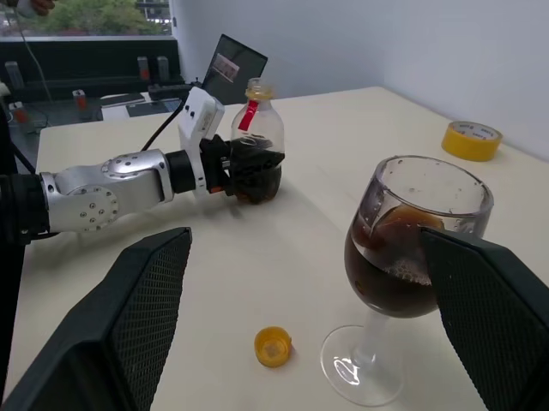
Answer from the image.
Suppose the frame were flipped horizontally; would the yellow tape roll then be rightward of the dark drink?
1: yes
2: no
2: no
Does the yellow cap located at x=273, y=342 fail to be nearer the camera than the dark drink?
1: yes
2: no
2: no
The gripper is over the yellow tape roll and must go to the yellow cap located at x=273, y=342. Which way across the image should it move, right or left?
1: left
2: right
1: left
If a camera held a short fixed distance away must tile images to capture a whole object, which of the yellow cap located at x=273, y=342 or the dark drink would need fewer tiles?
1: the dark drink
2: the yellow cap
2: the yellow cap
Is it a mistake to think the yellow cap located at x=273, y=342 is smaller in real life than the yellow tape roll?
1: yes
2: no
2: no
